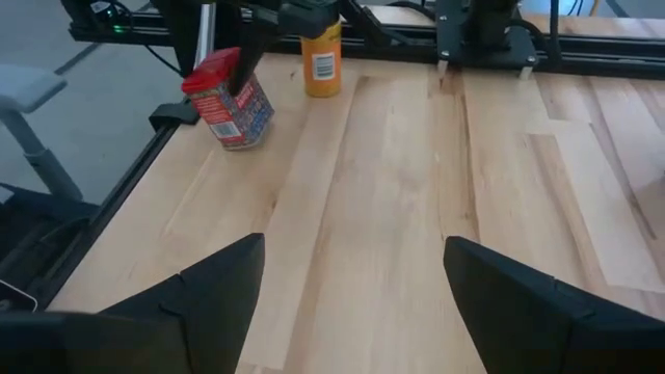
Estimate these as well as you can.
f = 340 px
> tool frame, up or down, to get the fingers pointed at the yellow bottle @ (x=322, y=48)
Up.
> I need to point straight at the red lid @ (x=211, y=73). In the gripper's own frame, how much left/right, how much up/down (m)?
Left 0.120 m and up 0.047 m.
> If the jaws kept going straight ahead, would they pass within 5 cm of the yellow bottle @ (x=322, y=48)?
No.
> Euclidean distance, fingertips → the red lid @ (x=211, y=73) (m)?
0.262 m.
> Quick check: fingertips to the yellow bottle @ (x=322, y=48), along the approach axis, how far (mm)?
314 mm.
